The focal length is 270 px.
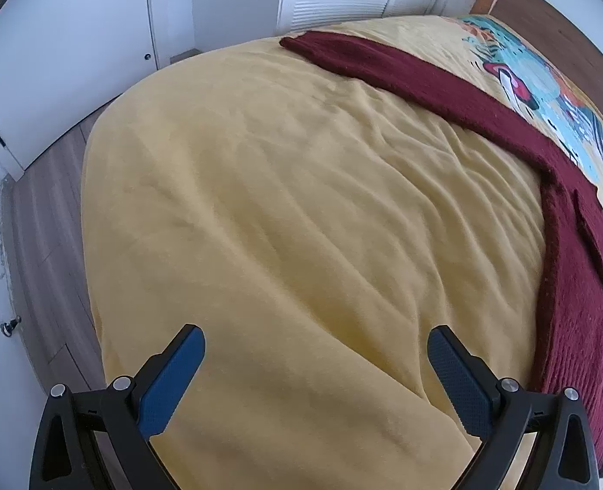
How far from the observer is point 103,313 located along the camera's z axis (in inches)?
5.17

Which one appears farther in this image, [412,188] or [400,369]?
[412,188]

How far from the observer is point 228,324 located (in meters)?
0.132

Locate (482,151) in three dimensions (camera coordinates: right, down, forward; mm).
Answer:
(208, -110, 241)

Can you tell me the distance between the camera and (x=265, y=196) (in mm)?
187

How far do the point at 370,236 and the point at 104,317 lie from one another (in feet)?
0.627

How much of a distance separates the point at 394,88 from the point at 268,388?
32.3 centimetres

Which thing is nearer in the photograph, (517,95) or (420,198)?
(420,198)

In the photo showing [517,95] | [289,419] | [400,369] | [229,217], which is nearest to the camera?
[289,419]

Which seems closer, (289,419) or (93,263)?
(289,419)

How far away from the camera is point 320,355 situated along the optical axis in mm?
135

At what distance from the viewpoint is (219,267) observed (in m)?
0.146

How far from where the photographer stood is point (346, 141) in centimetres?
22.1

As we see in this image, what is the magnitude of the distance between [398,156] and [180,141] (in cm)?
19.6

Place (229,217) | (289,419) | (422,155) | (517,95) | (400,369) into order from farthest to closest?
1. (517,95)
2. (422,155)
3. (229,217)
4. (400,369)
5. (289,419)

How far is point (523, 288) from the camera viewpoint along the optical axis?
17.7cm

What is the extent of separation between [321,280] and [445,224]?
0.118m

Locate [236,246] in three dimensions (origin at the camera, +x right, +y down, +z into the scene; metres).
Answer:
(-0.042, 0.001, 0.167)

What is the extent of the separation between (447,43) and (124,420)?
2.521 ft

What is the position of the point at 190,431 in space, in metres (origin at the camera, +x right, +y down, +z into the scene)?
(-0.061, 0.099, 0.106)

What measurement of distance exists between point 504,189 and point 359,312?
0.216 metres

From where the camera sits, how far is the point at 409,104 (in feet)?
0.865

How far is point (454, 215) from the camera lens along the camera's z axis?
0.655 feet
